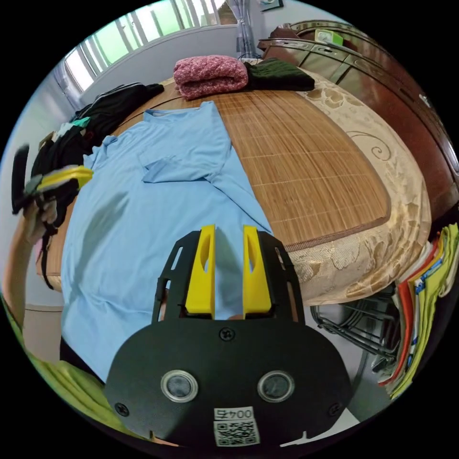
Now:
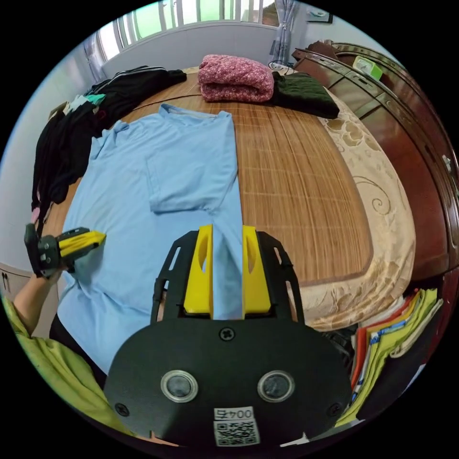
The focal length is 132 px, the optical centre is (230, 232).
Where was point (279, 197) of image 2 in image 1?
[280, 156]
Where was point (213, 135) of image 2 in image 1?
[200, 119]
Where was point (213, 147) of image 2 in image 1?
[202, 127]
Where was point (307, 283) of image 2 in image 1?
[337, 235]
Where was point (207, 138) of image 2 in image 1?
[194, 123]
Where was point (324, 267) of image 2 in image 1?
[349, 216]
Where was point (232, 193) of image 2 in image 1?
[231, 158]
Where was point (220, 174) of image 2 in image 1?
[215, 145]
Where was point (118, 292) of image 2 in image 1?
[121, 293]
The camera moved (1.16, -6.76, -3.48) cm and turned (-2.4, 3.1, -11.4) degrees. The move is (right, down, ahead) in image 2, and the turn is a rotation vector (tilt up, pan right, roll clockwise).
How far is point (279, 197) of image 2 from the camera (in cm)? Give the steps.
In image 1: (280, 156)
Lens distortion: too large to triangulate
Depth ≈ 26.8 cm
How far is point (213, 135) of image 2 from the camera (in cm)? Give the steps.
In image 1: (200, 119)
Lens distortion: too large to triangulate
Depth ≈ 29.0 cm
